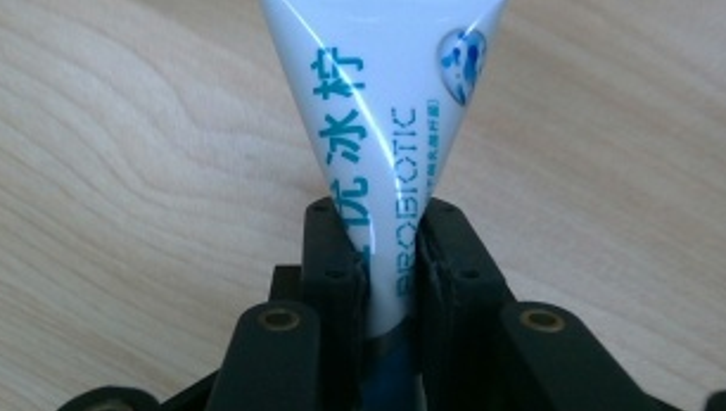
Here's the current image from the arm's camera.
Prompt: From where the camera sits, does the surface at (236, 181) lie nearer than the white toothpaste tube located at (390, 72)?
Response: no

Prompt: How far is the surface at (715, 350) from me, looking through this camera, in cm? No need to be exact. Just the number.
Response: 17

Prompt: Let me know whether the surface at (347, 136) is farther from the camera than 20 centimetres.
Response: no

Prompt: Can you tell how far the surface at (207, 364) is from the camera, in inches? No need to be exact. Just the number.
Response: 6

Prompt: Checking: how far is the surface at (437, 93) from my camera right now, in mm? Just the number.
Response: 78

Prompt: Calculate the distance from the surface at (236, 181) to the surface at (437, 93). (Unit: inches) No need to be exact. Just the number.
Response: 4

